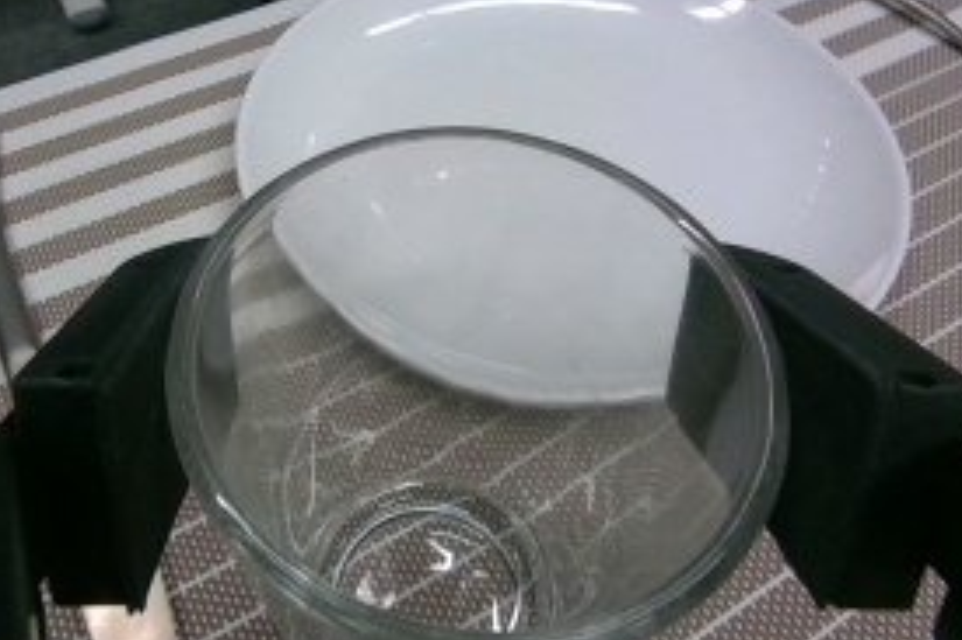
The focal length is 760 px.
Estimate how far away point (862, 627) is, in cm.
16.3
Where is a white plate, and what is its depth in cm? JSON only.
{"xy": [582, 50], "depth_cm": 27.6}
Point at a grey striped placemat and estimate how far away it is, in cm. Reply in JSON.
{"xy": [113, 127], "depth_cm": 26.4}
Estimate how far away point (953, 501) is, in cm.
7.1
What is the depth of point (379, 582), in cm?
16.0
